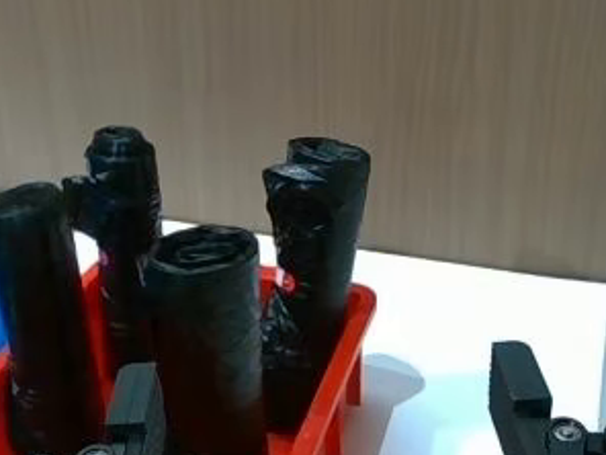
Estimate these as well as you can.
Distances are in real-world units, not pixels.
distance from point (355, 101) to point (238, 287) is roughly 0.31 m
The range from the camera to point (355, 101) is 0.61 m.
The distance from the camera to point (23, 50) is 0.68 m.
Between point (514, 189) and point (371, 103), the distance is 0.13 m.
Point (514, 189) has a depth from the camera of 0.61 m.
